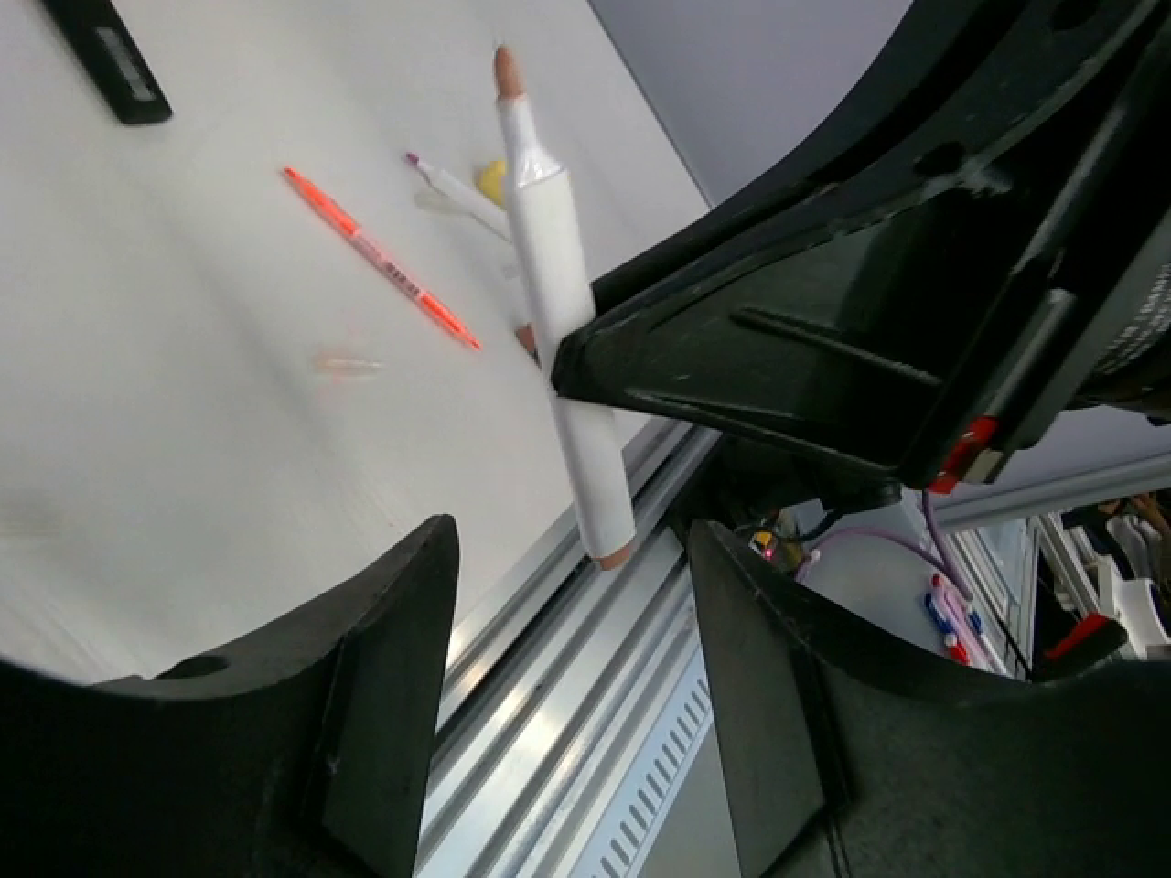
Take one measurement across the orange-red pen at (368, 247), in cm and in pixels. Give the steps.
True size ≈ 13.7 cm
Edges: (284, 168), (476, 349)
Apparent size = √((476 − 284)² + (349 − 168)²) = 264 px
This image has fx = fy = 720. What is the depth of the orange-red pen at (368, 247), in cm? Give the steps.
Distance from the camera = focal length × true size / apparent size = 720 × 13.7 / 264 = 37.4 cm
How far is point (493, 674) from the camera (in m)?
0.37
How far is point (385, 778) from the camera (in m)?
0.09
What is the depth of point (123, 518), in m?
0.27
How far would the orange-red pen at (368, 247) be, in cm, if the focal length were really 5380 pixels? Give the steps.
Distance from the camera = focal length × true size / apparent size = 5380 × 13.7 / 264 = 279.2 cm
